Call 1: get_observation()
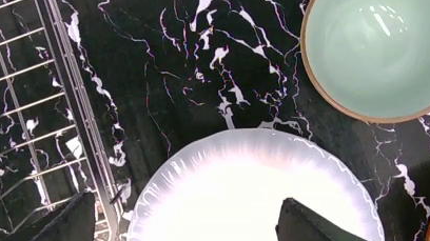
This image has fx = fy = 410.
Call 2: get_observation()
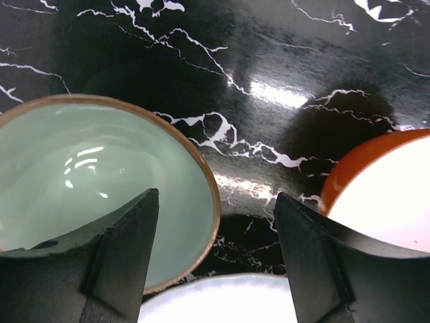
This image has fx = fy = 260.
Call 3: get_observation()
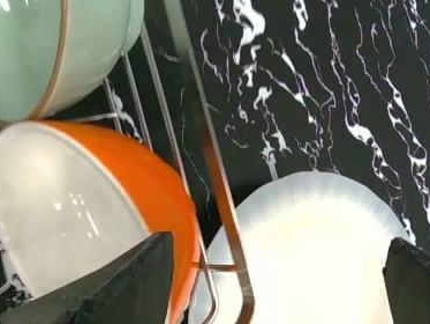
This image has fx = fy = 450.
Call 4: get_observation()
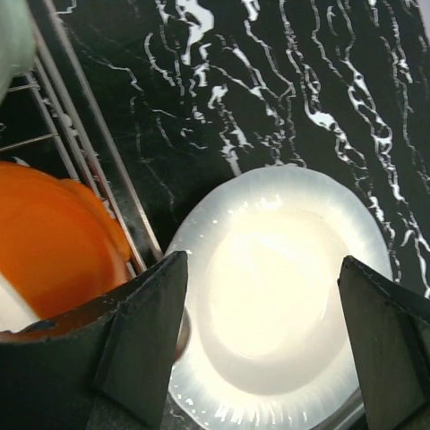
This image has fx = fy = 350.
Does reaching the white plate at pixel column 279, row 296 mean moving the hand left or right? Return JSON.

{"answer": "right"}

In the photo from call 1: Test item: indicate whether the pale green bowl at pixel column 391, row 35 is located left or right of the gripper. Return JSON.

{"answer": "right"}

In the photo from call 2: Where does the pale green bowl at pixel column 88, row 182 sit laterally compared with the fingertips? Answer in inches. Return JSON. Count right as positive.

{"right_in": -3.2}

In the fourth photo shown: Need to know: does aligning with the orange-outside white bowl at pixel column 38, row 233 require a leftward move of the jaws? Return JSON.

{"answer": true}

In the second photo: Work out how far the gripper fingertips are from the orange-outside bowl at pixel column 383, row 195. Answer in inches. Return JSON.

{"answer_in": 5.5}

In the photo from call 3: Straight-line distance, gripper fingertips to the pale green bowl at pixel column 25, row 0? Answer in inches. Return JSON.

{"answer_in": 7.5}

